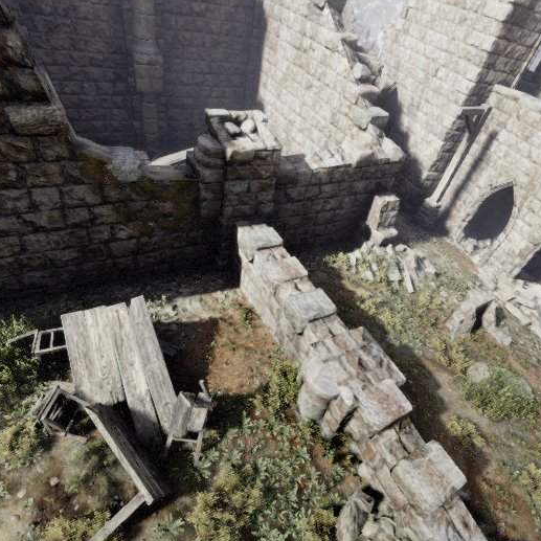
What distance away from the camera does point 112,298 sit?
26.7 feet

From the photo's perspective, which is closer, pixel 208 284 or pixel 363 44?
pixel 208 284

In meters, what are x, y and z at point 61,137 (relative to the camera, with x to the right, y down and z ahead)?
(-3.54, -2.24, 6.17)

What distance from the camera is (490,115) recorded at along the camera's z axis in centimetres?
1222

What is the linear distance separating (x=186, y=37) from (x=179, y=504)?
52.1 ft

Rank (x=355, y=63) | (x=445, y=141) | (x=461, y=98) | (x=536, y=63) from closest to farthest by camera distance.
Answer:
(x=355, y=63), (x=461, y=98), (x=445, y=141), (x=536, y=63)

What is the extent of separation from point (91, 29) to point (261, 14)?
6.46 m

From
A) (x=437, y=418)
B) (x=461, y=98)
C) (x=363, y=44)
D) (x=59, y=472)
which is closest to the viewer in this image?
(x=59, y=472)

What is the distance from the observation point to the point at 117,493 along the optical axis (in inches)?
195

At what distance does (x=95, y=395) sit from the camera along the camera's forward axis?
19.1 ft

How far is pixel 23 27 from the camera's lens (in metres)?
12.0

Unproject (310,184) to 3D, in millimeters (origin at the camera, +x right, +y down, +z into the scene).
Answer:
(1133, -2329, 9345)

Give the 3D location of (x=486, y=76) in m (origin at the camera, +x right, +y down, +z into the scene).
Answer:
(7.59, -6.74, 11.66)

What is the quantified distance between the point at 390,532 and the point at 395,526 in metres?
0.12

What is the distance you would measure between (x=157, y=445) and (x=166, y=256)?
465 centimetres

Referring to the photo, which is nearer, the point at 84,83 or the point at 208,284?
the point at 208,284

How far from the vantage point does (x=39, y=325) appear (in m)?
7.17

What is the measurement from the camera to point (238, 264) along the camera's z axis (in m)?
8.81

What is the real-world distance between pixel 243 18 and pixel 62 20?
6575mm

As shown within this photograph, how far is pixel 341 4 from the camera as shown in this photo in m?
11.4

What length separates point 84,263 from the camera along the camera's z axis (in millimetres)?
7887

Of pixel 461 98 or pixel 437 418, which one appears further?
pixel 461 98

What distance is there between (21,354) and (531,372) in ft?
37.5
